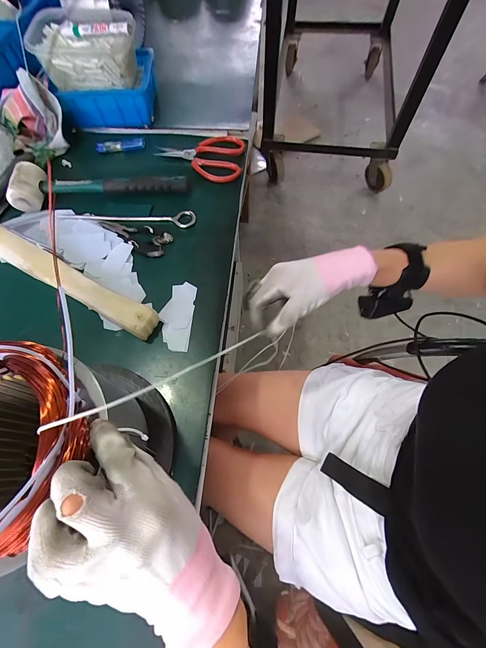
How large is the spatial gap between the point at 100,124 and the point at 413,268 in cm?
58.7

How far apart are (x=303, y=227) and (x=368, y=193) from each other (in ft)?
1.212

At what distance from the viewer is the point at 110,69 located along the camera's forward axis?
485mm

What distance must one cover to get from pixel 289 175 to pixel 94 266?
1.405 metres

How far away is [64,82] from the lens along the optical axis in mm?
504

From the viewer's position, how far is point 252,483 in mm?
494

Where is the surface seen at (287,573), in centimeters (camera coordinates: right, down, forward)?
(6.7, 38.0, 43.8)

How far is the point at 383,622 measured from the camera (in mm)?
393

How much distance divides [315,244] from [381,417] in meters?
1.658

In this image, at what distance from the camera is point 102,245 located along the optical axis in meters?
0.446

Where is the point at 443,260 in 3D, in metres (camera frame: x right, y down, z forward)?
(0.245, -0.078, 0.368)

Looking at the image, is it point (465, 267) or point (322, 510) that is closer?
point (465, 267)

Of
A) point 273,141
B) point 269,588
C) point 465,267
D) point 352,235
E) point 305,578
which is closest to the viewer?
point 465,267

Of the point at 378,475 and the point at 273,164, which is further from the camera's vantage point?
the point at 273,164

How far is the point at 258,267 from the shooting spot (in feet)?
4.485

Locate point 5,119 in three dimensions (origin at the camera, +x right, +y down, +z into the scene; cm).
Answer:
(-40.1, -34.5, 49.2)

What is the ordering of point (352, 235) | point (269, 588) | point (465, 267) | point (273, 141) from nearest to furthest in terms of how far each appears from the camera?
point (465, 267) < point (269, 588) < point (273, 141) < point (352, 235)

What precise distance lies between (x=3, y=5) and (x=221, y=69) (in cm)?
42.1

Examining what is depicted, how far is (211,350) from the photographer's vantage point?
392 millimetres

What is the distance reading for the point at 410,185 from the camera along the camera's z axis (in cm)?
151.7

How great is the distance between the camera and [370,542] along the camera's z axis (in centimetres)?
36.0

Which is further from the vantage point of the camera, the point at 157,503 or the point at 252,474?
the point at 252,474

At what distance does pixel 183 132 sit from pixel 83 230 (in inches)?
10.53
